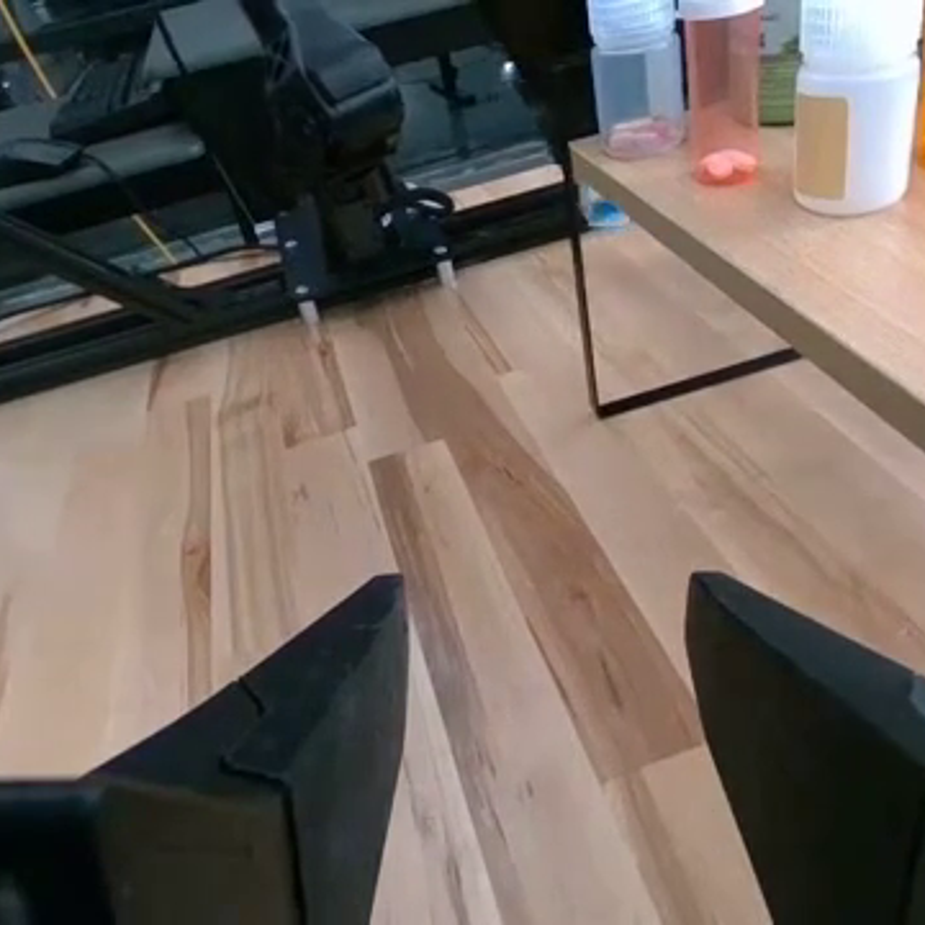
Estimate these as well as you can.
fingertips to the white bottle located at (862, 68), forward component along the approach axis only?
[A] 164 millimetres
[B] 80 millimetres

A

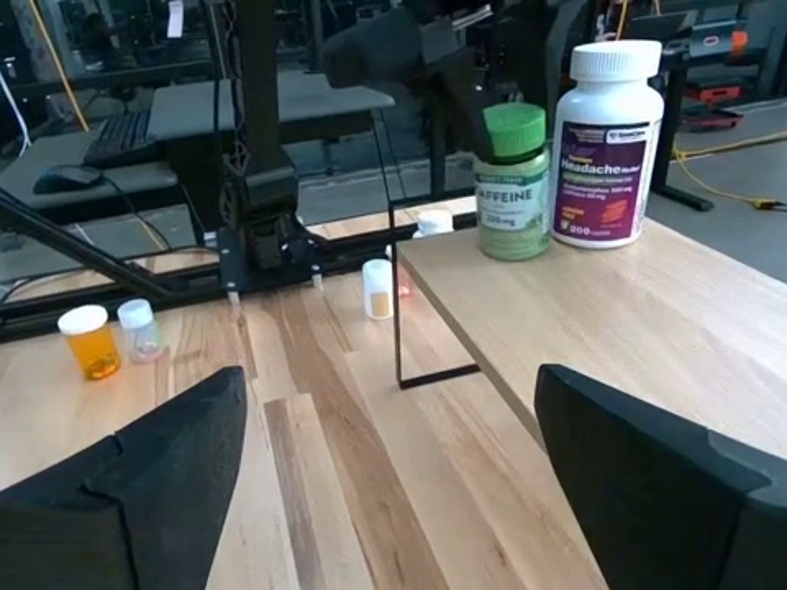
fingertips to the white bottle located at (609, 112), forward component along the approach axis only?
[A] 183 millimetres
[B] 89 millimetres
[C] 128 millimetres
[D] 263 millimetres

D

